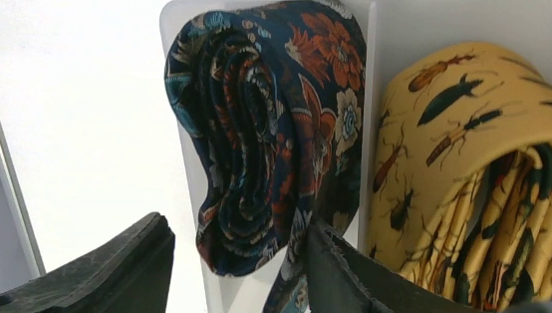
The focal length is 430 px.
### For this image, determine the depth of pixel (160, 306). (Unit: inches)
Estimated at 4.9 in.

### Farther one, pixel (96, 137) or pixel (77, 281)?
Pixel (96, 137) is the more distant one.

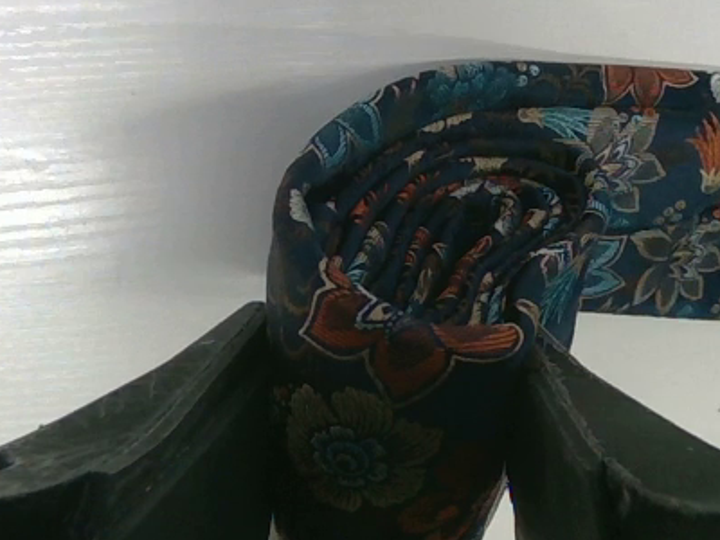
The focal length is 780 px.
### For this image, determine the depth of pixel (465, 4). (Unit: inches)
Estimated at 7.2 in.

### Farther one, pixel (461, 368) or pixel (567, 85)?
Pixel (567, 85) is the more distant one.

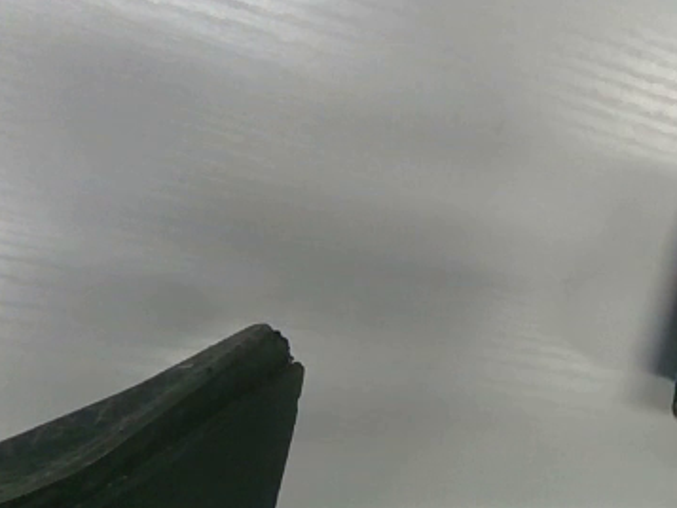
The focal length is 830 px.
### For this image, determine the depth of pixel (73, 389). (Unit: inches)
Estimated at 8.3 in.

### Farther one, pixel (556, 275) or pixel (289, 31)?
Pixel (556, 275) is the more distant one.

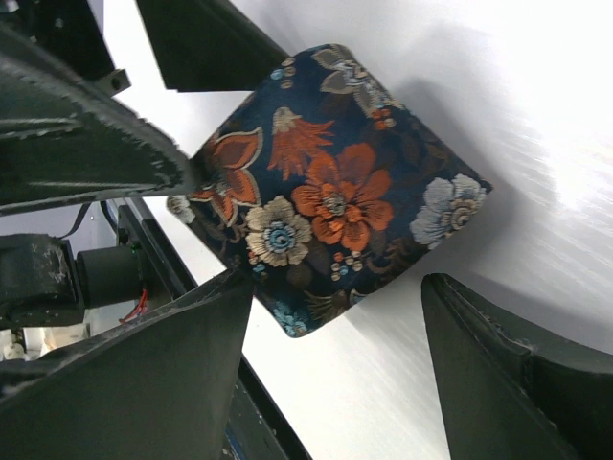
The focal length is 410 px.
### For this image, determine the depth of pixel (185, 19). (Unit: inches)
Estimated at 7.8 in.

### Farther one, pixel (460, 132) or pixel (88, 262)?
Pixel (88, 262) is the more distant one.

